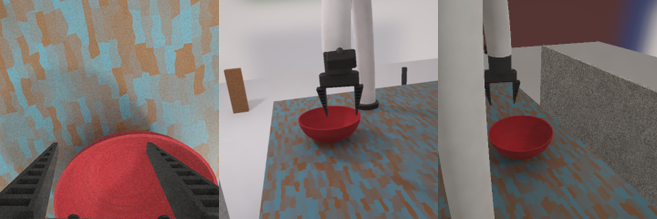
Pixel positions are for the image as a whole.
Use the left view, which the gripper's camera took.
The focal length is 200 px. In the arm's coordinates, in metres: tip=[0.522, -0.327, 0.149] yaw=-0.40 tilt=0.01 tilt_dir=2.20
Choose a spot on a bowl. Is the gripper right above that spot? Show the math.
Bowl: at (121, 178)
Going straight down, the gripper lands at: (96, 105)
Offset right in the picture ≈ 0.037 m
Offset up in the picture ≈ -0.108 m
Picture right, in the arm's axes = (cos(yaw), sin(yaw)) = (cos(-0.40), sin(-0.40)) = (0.921, -0.389)
Picture up, in the arm's axes = (-sin(yaw), cos(yaw)) = (0.389, 0.921)
Move = offset right * picture right + offset up * picture up = 0.037 * (0.921, -0.389) + (-0.108) * (0.389, 0.921) = (-0.008, -0.114) m
Goal = tip + move = (0.522, -0.327) + (-0.008, -0.114) = (0.514, -0.441) m
Distance to move = sqrt((-0.008)^2 + (-0.114)^2) = 0.114 m
Lined up (within 0.02 m)? 0.114 >= 0.02, so no
